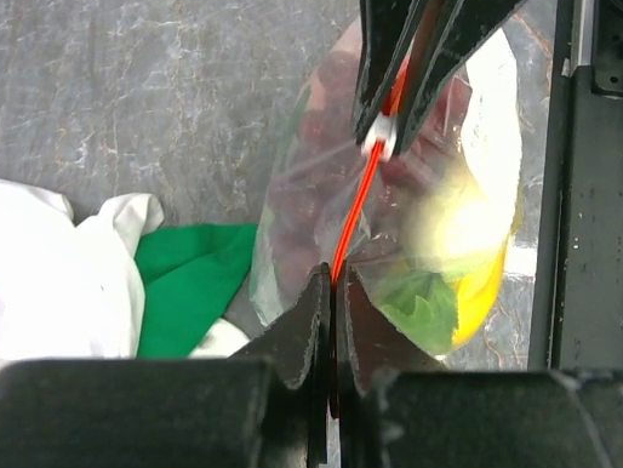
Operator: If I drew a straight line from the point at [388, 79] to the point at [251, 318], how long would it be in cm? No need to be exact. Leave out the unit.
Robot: 29
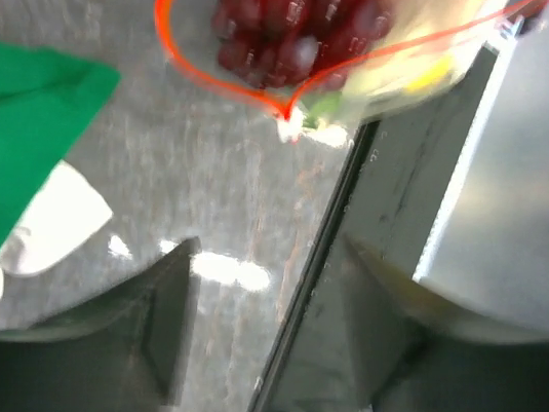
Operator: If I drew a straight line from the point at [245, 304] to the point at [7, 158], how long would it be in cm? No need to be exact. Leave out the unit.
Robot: 23
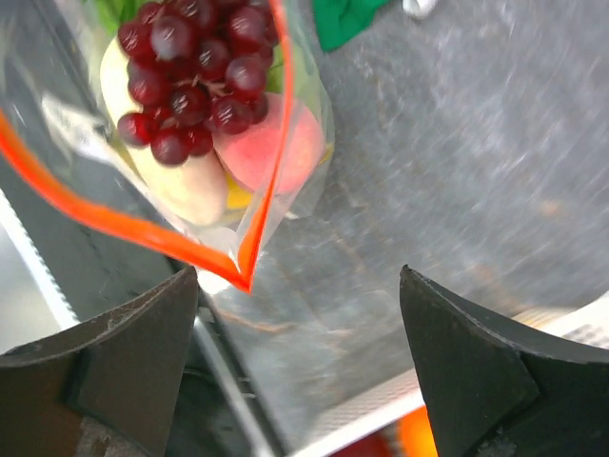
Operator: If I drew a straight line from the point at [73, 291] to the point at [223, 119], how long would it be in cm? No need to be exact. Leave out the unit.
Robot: 30
